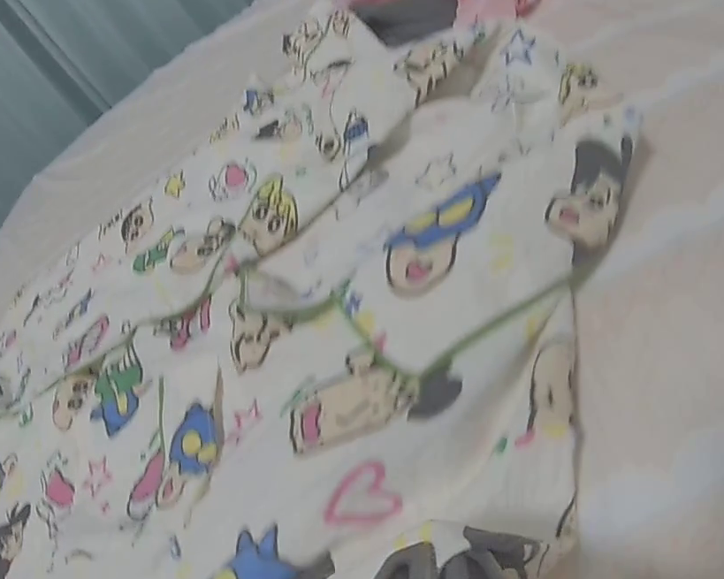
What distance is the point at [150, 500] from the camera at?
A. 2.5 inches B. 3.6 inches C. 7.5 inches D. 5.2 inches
C

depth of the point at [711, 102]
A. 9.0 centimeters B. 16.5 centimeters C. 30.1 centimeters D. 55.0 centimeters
B

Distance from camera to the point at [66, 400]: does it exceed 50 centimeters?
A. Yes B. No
B

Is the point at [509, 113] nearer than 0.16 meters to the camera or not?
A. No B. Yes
A

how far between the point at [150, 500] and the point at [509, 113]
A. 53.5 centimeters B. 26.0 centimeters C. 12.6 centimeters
B

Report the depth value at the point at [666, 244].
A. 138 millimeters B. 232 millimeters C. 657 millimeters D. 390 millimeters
A

